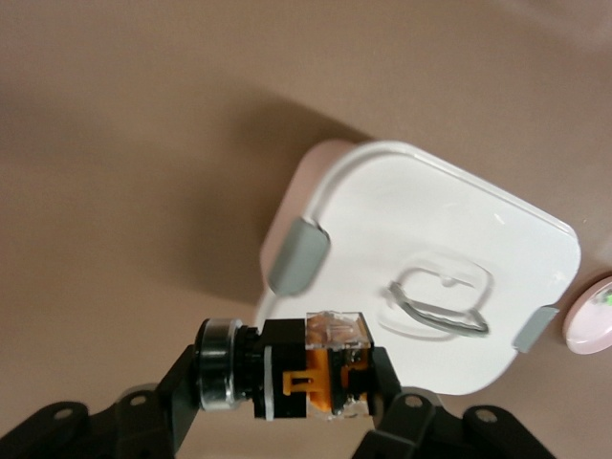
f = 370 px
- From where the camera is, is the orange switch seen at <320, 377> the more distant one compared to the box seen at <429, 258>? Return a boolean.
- False
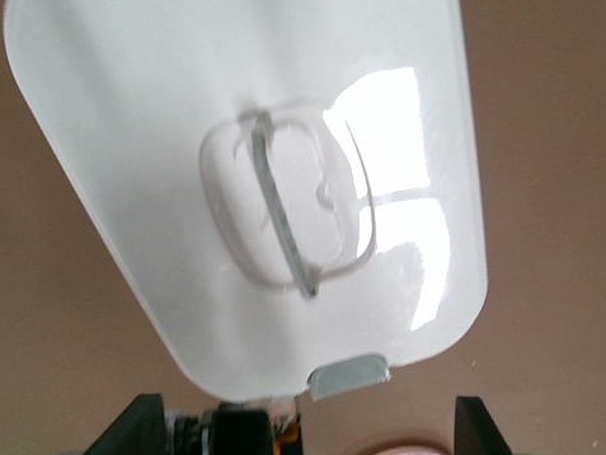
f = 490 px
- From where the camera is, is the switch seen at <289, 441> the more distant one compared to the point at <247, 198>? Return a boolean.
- False
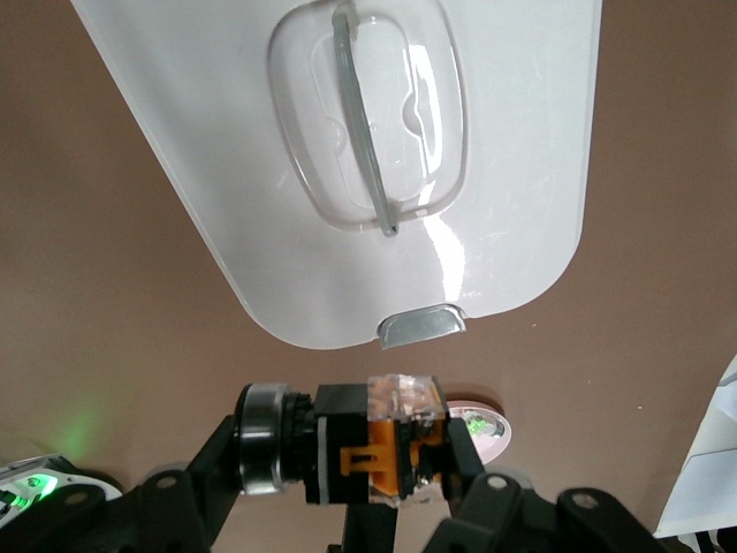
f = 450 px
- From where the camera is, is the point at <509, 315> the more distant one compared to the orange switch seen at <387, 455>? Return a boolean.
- True
